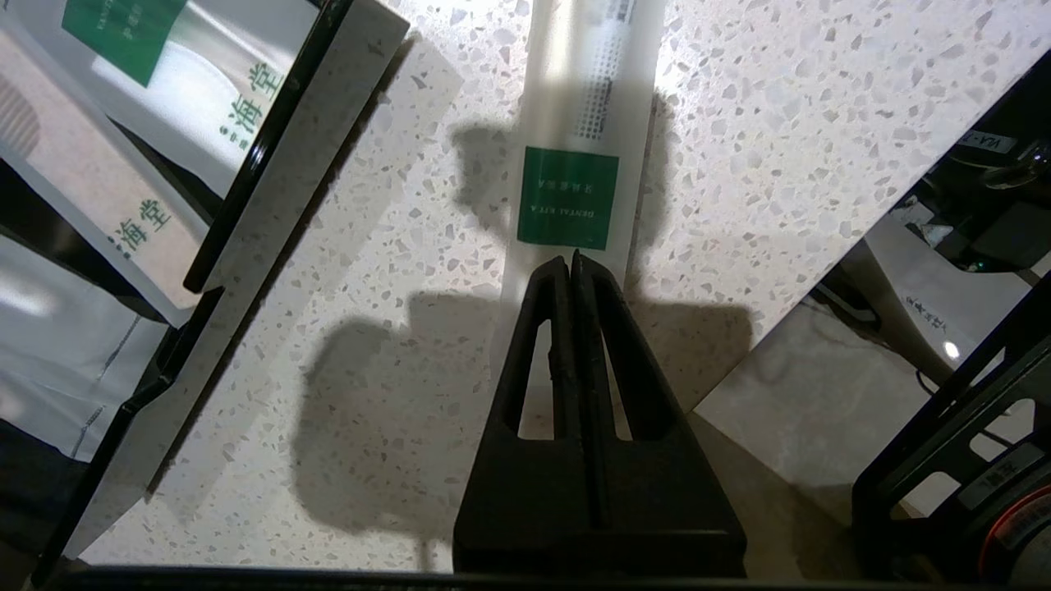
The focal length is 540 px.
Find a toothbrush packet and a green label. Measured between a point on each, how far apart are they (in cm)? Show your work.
Toothbrush packet: at (587, 90), depth ≈ 14.9 cm
Green label: at (569, 196), depth ≈ 15.7 cm
Offset across the image ≈ 2.8 cm
Depth offset = 15.7 - 14.9 = 0.8 cm
Straight-line distance = √(offset across the image² + depth offset²) = √(2.8² + 0.8²) = 2.9 cm
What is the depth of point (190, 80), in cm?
15.2
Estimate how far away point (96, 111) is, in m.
0.161
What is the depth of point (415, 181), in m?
0.175
